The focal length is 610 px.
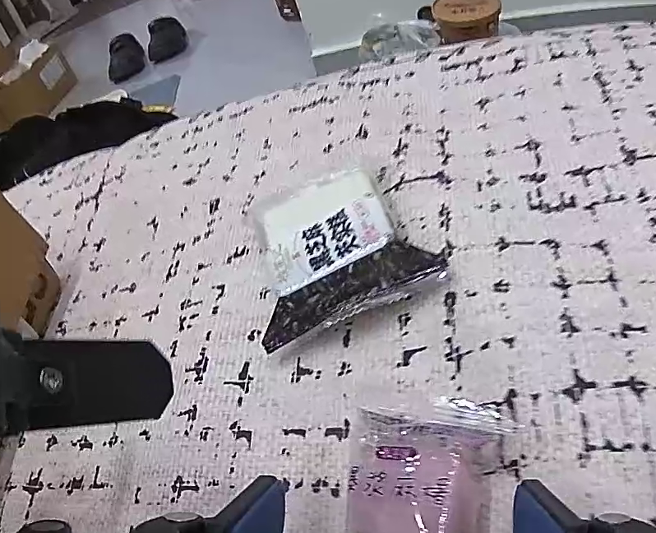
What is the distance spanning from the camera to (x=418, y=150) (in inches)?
11.04

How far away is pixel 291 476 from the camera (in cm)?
19.7

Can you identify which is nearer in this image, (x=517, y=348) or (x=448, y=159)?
(x=517, y=348)

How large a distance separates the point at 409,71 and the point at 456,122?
0.068 m

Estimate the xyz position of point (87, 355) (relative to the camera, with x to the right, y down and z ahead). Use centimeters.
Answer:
(-4.6, 1.6, 11.1)

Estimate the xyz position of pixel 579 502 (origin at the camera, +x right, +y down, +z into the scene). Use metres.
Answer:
(0.070, 0.065, 0.152)

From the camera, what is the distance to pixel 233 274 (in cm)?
27.1

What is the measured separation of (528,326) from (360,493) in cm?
7.9

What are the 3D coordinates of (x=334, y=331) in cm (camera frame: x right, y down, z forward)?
(0.2, 2.5, 23.2)

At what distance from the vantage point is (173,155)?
0.367 metres

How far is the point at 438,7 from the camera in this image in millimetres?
1119

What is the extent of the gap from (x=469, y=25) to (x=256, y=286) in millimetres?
974

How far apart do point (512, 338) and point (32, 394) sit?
0.495 feet

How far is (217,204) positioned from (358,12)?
1080 mm

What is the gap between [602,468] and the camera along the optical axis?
0.515 ft

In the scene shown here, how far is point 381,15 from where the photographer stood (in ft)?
4.099

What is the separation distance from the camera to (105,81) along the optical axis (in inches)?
71.59

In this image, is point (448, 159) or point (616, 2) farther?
point (616, 2)

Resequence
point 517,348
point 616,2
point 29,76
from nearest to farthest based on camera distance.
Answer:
point 517,348, point 616,2, point 29,76

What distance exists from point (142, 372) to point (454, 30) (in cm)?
111.1

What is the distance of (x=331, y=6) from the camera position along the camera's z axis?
124.9cm

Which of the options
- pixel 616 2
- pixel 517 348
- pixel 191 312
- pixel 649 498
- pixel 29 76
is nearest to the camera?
pixel 649 498

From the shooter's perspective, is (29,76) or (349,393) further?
(29,76)
